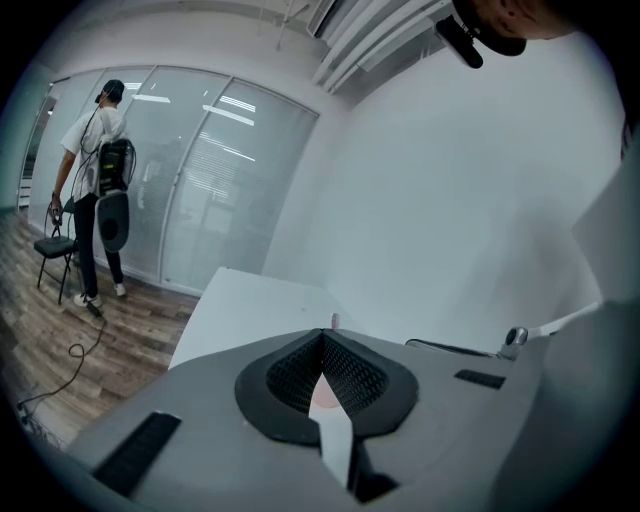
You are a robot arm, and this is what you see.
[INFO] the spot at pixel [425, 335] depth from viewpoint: 383 millimetres
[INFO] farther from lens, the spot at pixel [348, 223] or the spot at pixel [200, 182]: the spot at pixel [200, 182]
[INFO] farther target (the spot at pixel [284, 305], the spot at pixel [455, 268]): the spot at pixel [284, 305]
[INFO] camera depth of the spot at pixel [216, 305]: 393 millimetres
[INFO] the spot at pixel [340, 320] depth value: 605 millimetres
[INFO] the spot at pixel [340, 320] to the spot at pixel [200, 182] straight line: 1677 millimetres
